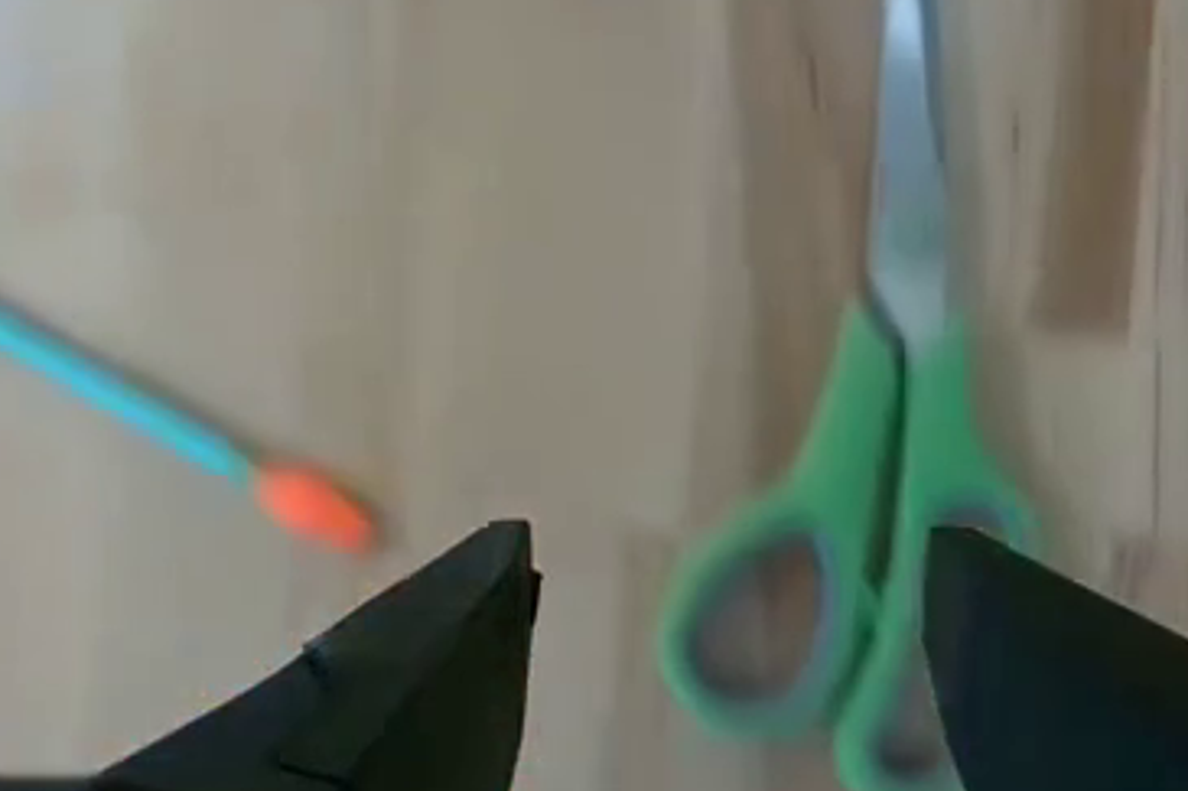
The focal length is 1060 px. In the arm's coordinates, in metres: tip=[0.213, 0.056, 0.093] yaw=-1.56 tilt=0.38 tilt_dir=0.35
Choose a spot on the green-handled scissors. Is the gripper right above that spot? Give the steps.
Green-handled scissors: at (893, 476)
Going straight down, the gripper lands at: (772, 490)
Gap right in the picture: about 0.024 m
Gap up in the picture: about 0.003 m
Picture right, in the arm's axes = (cos(yaw), sin(yaw)) = (cos(-1.56), sin(-1.56)) = (0.011, -1.000)
Picture up, in the arm's axes = (-sin(yaw), cos(yaw)) = (1.000, 0.011)
Move = gap right * picture right + gap up * picture up = 0.024 * (0.011, -1.000) + 0.003 * (1.000, 0.011) = (0.003, -0.024) m
Goal = tip + move = (0.213, 0.056) + (0.003, -0.024) = (0.216, 0.032) m
Length of the move = sqrt(0.003^2 + (-0.024)^2) = 0.024 m
Lined up (within 0.02 m)? 0.024 >= 0.02, so no
